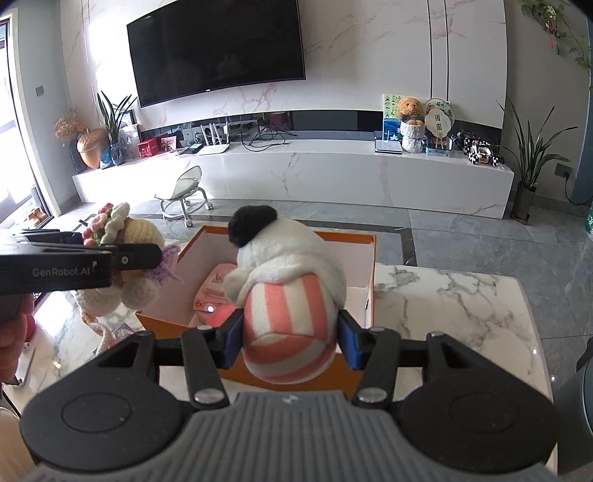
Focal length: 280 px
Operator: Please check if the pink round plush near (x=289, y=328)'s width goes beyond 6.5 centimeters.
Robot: No.
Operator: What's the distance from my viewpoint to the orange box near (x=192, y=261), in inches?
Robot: Estimated at 17.4 inches.
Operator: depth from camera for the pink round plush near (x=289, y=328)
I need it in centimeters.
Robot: The camera is 10.8 centimeters from the pink round plush near (x=289, y=328).
